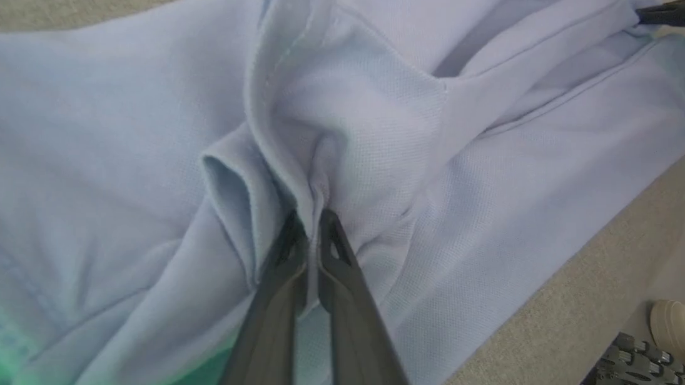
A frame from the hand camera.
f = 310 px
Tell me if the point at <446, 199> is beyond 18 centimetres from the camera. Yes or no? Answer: No
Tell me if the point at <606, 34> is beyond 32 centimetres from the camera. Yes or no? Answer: No
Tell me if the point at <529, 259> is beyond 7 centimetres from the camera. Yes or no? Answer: Yes
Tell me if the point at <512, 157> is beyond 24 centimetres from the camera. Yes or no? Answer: No
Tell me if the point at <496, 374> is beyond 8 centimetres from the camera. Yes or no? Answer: Yes
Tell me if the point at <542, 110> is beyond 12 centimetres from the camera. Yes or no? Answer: Yes
